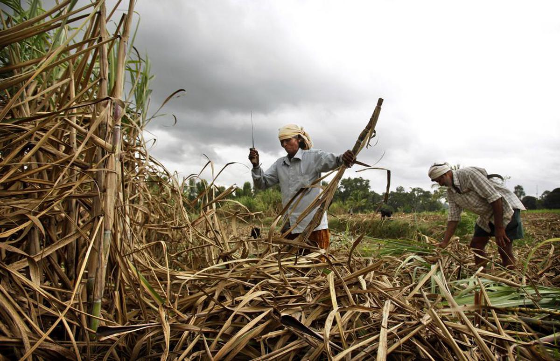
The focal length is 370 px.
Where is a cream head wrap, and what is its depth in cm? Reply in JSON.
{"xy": [293, 133], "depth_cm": 281.3}
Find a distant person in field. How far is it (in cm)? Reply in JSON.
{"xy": [299, 178], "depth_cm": 284.4}
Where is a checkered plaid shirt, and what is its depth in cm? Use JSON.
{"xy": [479, 196], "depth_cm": 293.4}
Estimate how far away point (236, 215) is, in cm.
171.0
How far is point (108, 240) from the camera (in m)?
1.20
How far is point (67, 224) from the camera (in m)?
1.29
